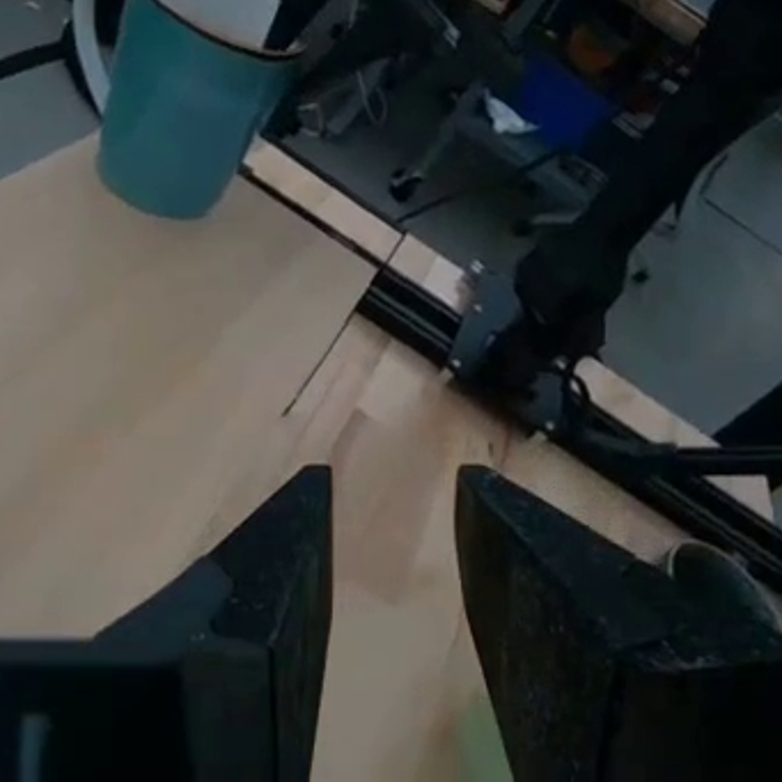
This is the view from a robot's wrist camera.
I need the approach-axis distance from the fingertips to the pale teal-white mug seen at (198, 85). In centimeters, please. Round it. Write numbers in words.
=> Thirty centimetres.
Vertically, in the gripper's view, how far is the pale teal-white mug seen at (198, 85) from the jaws' center line, in centimeters? Round it. Write numbers in words.
=> Seven centimetres up.
is the gripper right of the pale teal-white mug seen at (198, 85)
(Y/N)
=> Y.
